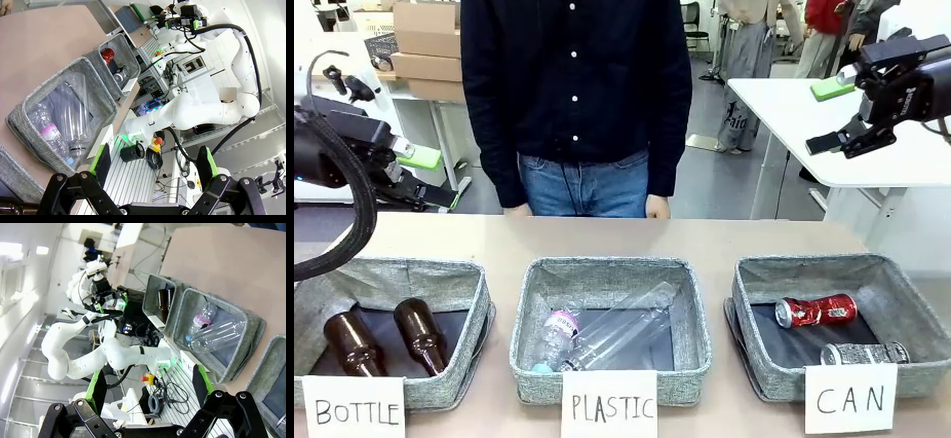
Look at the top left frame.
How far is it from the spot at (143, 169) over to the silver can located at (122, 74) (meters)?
0.56
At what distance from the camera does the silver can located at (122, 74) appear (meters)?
0.76
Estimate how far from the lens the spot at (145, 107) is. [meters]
2.27
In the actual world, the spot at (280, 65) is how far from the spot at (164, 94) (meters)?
2.27
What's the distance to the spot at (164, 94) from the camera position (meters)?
2.05
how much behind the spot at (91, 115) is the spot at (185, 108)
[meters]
0.19
